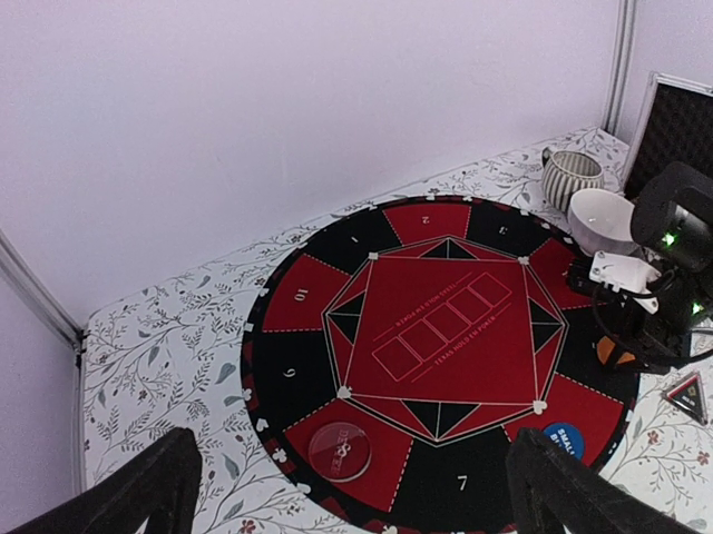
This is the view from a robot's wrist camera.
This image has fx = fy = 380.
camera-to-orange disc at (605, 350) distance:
35.7 cm
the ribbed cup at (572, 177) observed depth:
47.8 cm
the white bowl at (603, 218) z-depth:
46.4 cm
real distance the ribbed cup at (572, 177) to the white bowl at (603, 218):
7.5 cm
